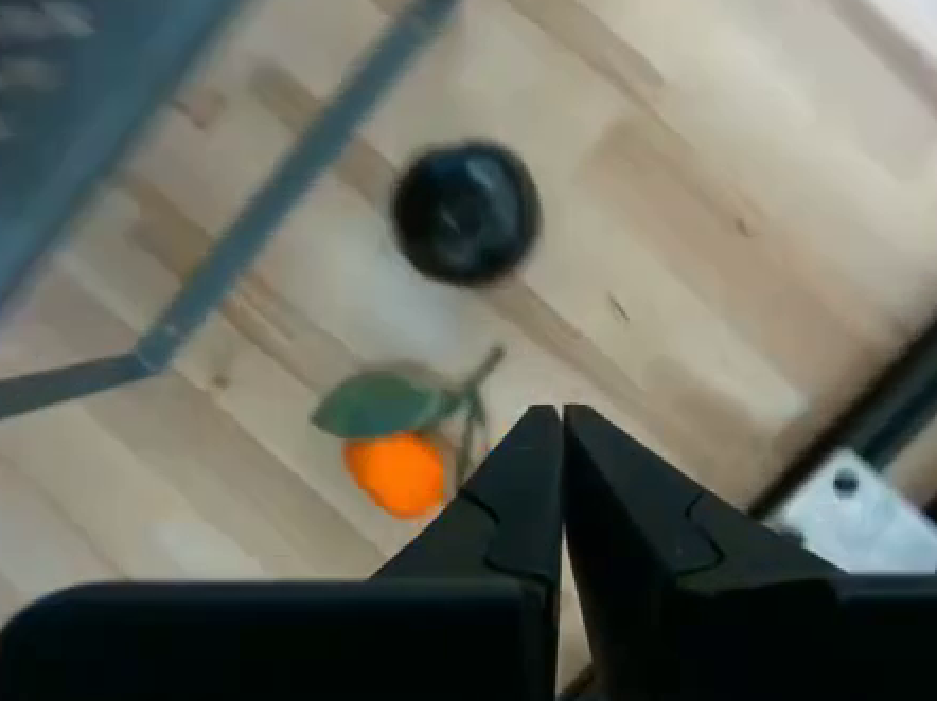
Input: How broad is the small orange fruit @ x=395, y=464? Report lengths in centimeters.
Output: roughly 3.3 cm
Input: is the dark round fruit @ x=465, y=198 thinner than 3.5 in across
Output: yes
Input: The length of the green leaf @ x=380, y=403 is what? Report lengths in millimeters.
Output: It measures roughly 52 mm.
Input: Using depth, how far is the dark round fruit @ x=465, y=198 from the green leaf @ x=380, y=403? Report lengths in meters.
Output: 0.087 m
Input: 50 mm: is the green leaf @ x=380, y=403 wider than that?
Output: no
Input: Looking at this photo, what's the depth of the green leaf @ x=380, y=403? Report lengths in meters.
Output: Maybe 0.271 m.
